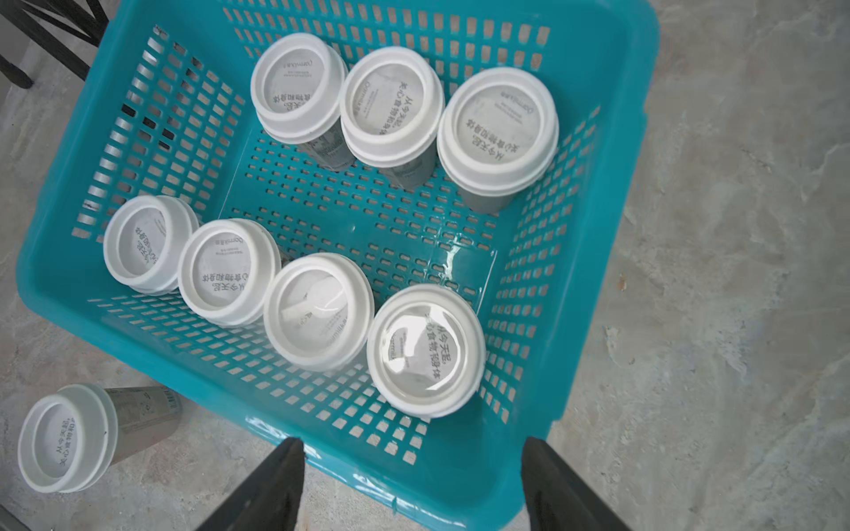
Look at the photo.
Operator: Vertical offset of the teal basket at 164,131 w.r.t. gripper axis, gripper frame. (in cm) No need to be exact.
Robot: 8 up
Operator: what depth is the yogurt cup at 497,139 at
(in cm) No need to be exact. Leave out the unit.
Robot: 19
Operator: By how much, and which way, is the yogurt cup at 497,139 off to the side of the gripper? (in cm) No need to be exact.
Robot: 5 to the right
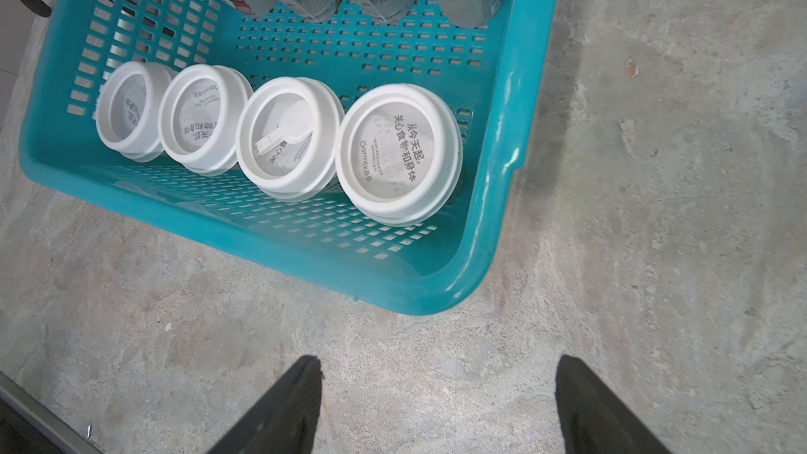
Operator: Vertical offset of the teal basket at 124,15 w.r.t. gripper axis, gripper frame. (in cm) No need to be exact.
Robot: 9 up
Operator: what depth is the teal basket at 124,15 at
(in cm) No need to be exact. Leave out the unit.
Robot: 27
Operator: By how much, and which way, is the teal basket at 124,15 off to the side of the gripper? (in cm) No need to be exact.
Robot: 27 to the left
